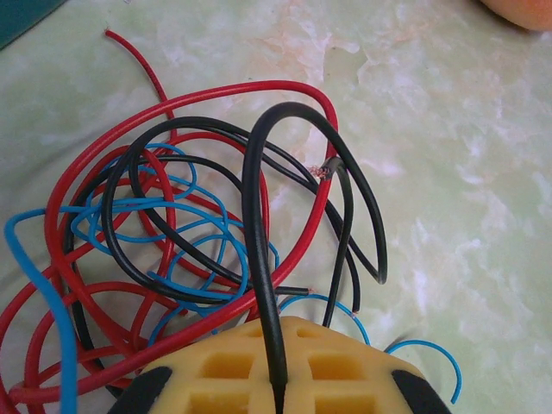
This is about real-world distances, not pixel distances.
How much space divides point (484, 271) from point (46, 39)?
269 mm

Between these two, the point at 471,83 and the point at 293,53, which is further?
the point at 471,83

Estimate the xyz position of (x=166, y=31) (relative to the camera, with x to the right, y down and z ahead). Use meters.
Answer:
(-0.064, -0.101, 0.194)

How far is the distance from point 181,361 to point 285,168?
0.403ft

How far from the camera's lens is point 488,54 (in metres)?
0.278

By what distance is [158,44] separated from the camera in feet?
0.621

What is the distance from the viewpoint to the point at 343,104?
212 mm

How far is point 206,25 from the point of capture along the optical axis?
20.4cm

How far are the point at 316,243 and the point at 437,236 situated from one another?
0.250ft

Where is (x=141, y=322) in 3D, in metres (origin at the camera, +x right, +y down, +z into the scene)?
(-0.051, 0.043, 0.126)

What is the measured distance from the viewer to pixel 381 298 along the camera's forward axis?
17.0 centimetres

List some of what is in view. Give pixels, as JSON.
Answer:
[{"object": "black strand", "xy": [256, 216]}]

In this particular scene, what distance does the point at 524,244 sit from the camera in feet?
0.693

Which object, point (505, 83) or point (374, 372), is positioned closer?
point (374, 372)

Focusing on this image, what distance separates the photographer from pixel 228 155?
6.93 inches

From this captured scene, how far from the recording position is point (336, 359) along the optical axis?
7.1 cm

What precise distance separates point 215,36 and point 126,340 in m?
0.173

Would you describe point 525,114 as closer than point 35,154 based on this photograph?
No
